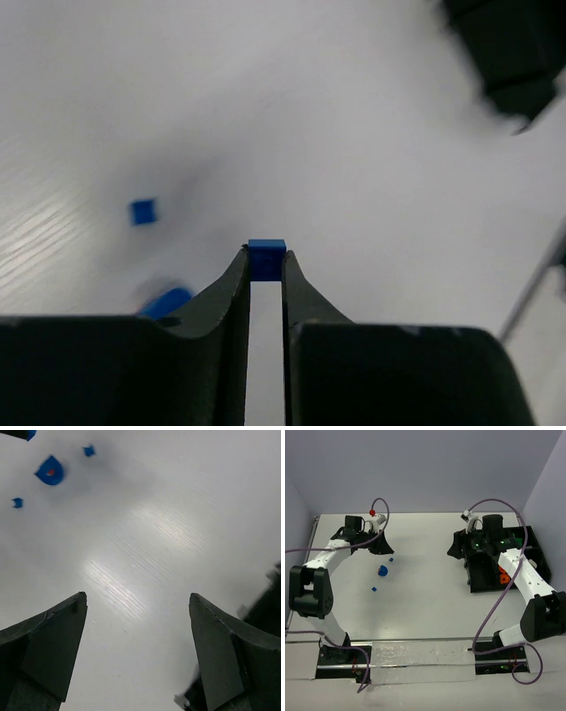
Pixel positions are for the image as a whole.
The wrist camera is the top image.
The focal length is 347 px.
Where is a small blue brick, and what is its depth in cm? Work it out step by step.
Position in the image: (266, 260)
Endpoints: (266, 239), (266, 281)
Apparent span = 281 − 239 = 42 px
Physical span ≈ 1.7 cm
Distance from the camera = focal length × physical span ÷ apparent span = 347 × 1.7 ÷ 42 = 14.0 cm
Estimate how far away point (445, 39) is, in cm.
41.2
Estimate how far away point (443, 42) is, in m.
0.41
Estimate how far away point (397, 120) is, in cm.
37.0
